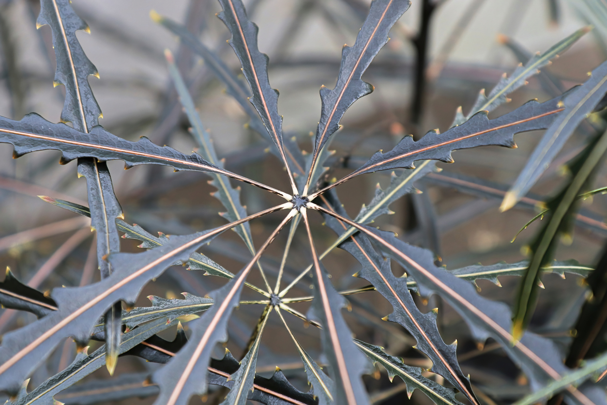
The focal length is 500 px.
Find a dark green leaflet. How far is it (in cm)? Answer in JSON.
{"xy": [461, 138], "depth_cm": 18.0}
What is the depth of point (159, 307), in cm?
19.8
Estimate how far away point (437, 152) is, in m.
0.181
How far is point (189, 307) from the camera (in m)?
0.199
